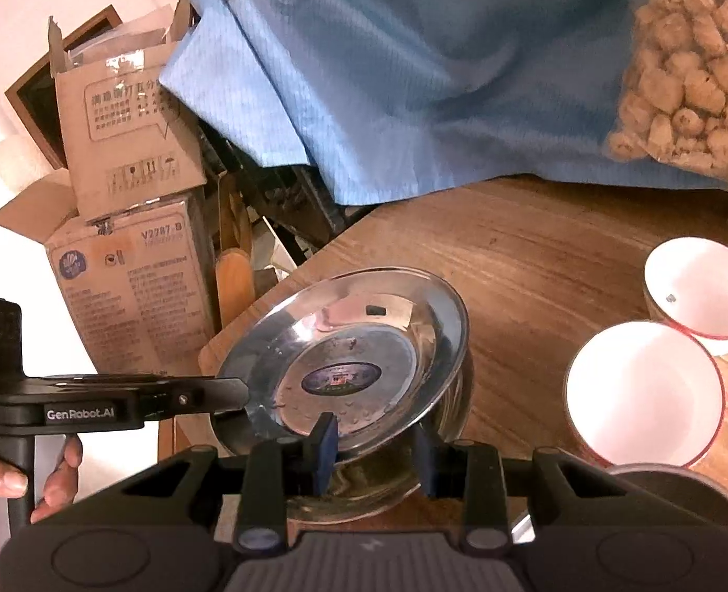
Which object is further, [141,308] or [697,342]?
[141,308]

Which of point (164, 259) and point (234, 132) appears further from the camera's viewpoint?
point (164, 259)

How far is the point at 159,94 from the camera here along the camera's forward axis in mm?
365

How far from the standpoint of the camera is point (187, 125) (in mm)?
404

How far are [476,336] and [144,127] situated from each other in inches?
16.76

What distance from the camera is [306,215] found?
2.022 ft

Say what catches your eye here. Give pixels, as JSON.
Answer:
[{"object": "bowl", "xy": [451, 403]}]

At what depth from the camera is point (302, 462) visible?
0.093 m

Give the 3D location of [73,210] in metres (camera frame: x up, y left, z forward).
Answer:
(0.135, 0.421, 0.435)

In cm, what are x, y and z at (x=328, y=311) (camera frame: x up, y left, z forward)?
(-1.0, 2.2, 24.0)

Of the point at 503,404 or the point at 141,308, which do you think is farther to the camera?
the point at 141,308

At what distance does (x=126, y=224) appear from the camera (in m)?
0.403

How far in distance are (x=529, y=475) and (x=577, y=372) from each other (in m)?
0.113

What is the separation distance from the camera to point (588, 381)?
168 millimetres

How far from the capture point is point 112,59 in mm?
312

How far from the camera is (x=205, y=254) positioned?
512mm

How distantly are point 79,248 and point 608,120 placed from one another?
59.0 centimetres

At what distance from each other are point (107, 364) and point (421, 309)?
502 mm
